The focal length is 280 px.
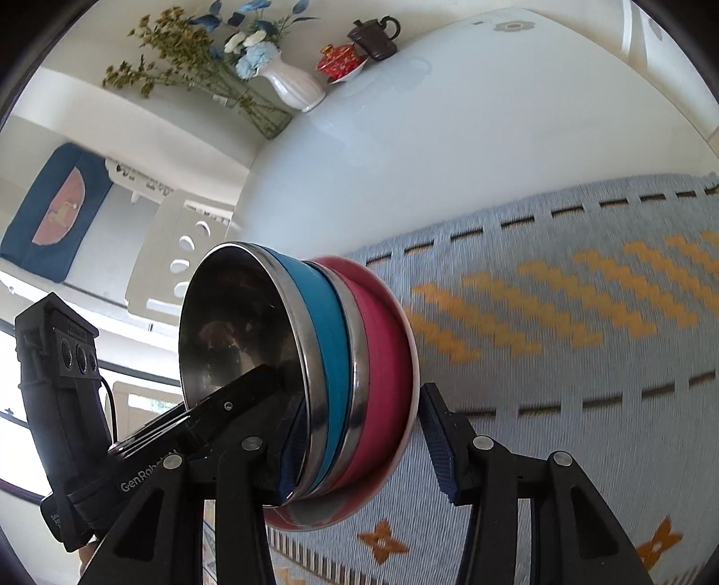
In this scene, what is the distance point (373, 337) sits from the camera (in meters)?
0.10

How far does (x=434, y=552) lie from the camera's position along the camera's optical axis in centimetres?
13.2

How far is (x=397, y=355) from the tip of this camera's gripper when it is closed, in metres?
0.04

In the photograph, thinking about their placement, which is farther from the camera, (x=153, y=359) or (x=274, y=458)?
(x=153, y=359)

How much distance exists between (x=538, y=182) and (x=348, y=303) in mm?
181

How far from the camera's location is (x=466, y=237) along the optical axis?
0.19 metres

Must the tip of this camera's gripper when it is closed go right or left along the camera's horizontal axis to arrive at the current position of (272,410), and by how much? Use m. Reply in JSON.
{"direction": "left", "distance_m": 0.056}

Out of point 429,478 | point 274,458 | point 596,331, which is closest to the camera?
point 274,458

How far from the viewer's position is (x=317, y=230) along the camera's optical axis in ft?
1.01

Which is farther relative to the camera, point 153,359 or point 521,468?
point 153,359

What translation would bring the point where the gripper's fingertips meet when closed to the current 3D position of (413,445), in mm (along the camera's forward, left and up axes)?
(41, -33, -48)

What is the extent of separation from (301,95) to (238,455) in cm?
66.6

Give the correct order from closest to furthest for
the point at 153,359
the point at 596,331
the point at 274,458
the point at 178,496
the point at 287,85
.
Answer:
the point at 178,496 < the point at 274,458 < the point at 596,331 < the point at 287,85 < the point at 153,359

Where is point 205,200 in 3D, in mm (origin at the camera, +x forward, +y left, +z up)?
(620, 432, 327)

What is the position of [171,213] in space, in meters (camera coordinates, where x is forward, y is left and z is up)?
(0.555, 0.495, 0.274)

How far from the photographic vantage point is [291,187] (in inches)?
15.39

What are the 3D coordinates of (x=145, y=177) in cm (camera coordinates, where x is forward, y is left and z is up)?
(54.9, 64.5, 42.2)

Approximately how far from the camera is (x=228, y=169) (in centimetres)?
59.2

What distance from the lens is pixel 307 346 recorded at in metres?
0.08

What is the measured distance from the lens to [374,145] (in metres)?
0.30

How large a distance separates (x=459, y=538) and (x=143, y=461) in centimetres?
17.7

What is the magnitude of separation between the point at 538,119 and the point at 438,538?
35.0 centimetres

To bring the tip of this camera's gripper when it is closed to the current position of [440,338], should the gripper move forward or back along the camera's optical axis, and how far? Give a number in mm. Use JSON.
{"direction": "forward", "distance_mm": 52}

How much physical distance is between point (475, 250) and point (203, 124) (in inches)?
27.71

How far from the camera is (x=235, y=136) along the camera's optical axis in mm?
548

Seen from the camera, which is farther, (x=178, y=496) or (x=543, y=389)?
(x=543, y=389)

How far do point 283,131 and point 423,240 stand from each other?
0.59 m
